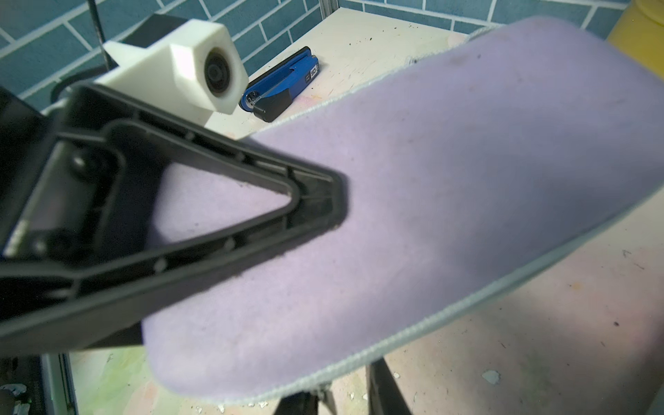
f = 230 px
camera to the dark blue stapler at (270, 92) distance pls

Around 389 mm.

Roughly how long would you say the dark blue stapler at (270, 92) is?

Around 151 mm.

